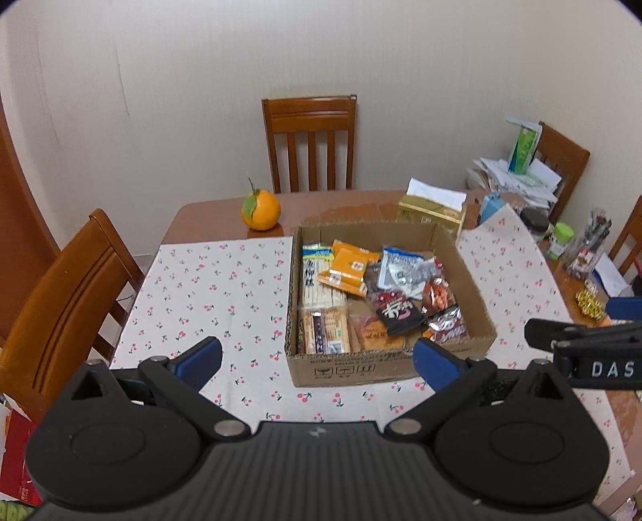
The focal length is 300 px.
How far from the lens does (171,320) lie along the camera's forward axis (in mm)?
434

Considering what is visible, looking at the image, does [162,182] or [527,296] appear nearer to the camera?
[527,296]

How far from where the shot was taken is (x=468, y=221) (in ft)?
2.014

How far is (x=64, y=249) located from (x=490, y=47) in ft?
5.474

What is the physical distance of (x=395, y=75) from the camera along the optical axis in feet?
3.438

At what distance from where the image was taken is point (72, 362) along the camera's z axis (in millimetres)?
351

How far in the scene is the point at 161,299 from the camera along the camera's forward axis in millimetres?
467

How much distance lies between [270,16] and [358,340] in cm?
121.5

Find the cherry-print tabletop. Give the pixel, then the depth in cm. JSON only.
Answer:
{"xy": [208, 289], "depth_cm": 48.3}

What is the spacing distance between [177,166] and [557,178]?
182.3 centimetres

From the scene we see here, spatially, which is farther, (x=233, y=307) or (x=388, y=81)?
(x=388, y=81)

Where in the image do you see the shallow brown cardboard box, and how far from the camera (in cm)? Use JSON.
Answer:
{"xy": [353, 366], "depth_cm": 31.9}

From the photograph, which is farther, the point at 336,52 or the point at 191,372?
the point at 336,52

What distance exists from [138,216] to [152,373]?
66.38 inches

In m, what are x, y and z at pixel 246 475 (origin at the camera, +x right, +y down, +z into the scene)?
(-0.013, 0.038, 0.044)

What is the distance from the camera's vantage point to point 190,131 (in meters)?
1.162

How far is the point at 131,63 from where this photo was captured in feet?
2.888

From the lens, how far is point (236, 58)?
3.165ft

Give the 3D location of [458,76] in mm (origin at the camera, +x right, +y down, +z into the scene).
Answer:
(636, -871, 1033)
